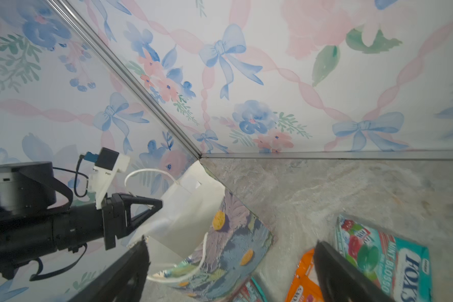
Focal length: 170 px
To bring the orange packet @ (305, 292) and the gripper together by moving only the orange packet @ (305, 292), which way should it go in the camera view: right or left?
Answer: Left
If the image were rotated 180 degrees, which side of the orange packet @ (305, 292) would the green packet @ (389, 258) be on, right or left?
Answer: Left
